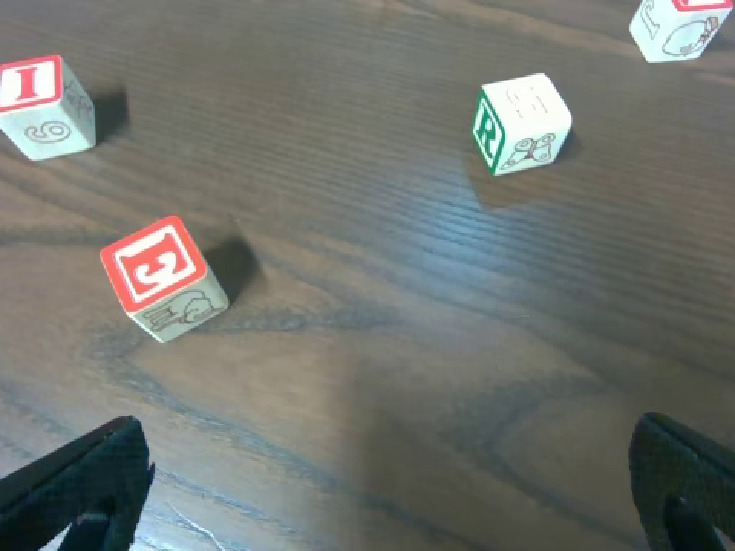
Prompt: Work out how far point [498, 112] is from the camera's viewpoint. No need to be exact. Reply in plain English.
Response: 8 inches, roughly.

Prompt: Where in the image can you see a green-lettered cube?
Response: [522, 124]

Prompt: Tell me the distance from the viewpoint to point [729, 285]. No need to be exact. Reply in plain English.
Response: 8 inches.

